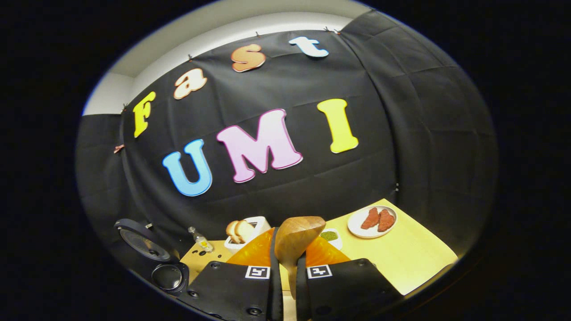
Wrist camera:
Question: In this picture, how far from the camera is the point at x=177, y=211, in m? Leave out the unit.
Answer: 0.675

Question: Which object has the greater depth, the point at x=260, y=136 or the point at x=380, y=232?
Answer: point at x=260, y=136

Question: Which is the far one, the point at x=228, y=240 or the point at x=330, y=234?
Answer: point at x=330, y=234

